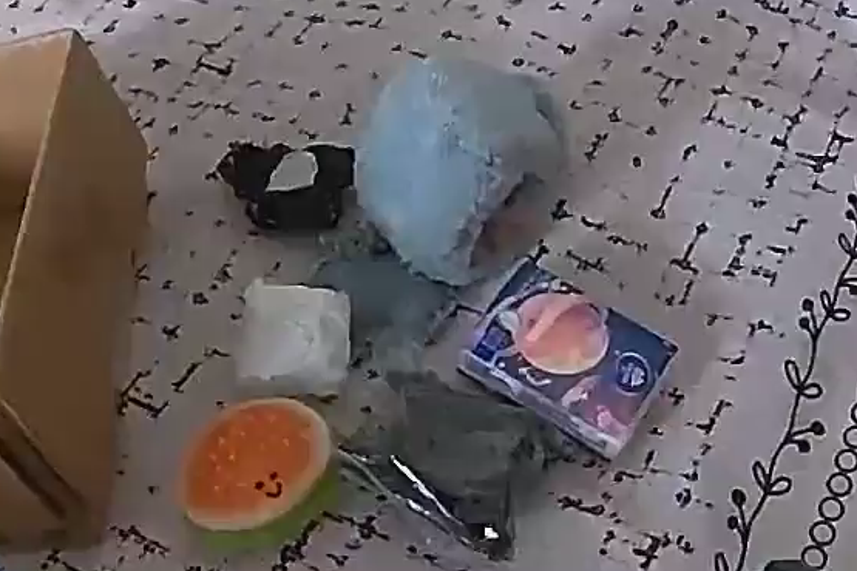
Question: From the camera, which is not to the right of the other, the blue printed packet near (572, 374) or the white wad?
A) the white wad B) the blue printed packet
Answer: A

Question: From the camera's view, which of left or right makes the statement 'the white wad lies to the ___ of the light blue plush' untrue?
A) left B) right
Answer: B

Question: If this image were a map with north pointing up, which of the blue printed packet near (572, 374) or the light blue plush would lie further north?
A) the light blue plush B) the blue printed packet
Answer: A

